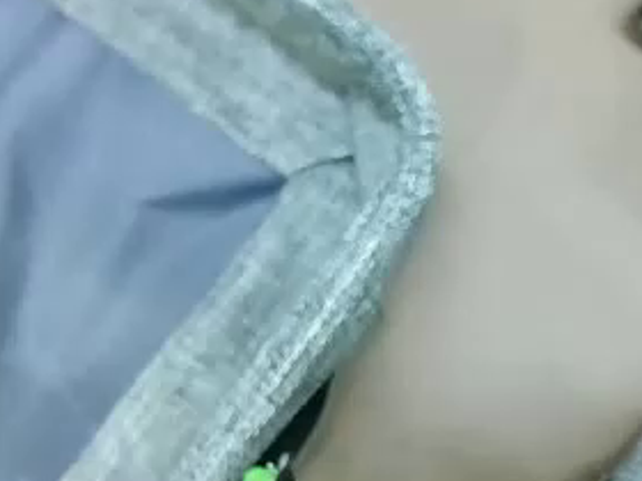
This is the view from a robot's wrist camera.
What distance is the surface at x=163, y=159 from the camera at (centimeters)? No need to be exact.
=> 25 cm or so.
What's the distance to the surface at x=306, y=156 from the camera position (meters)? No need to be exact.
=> Roughly 0.25 m from the viewpoint.
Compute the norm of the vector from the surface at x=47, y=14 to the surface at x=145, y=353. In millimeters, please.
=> They're about 116 mm apart.
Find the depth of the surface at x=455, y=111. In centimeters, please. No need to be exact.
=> Its depth is about 25 cm.
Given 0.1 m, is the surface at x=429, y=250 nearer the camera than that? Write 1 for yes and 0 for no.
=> 0
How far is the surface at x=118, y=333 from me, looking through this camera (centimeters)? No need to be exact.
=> I'd estimate 24 cm.
